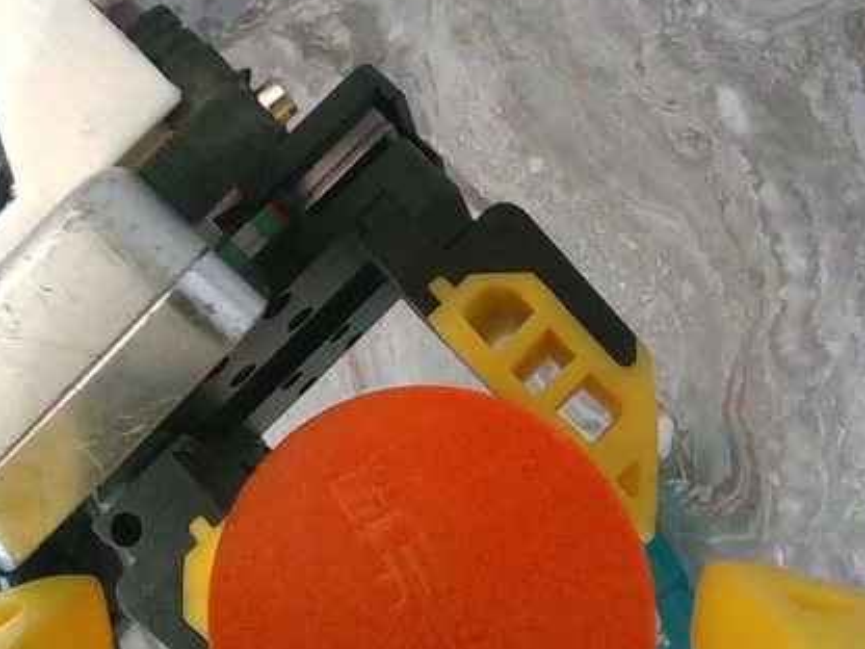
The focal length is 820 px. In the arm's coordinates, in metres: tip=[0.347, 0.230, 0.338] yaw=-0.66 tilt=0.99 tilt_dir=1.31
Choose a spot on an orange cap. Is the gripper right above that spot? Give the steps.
Orange cap: at (433, 627)
Where the gripper would land: (400, 608)
Error right in the image ≈ 0.006 m
Error up in the image ≈ -0.003 m
Image right, in the arm's axes = (cos(yaw), sin(yaw)) = (cos(-0.66), sin(-0.66)) = (0.790, -0.613)
Image up, in the arm's axes = (-sin(yaw), cos(yaw)) = (0.613, 0.790)
Move = error right × image right + error up × image up = 0.006 × (0.790, -0.613) + (-0.003) × (0.613, 0.790) = (0.003, -0.006) m
Goal = tip + move = (0.347, 0.230) + (0.003, -0.006) = (0.350, 0.224) m
Length of the move = √(0.003² + (-0.006)²) = 0.007 m
Lined up (within 0.02 m)? 0.007 < 0.02, so yes
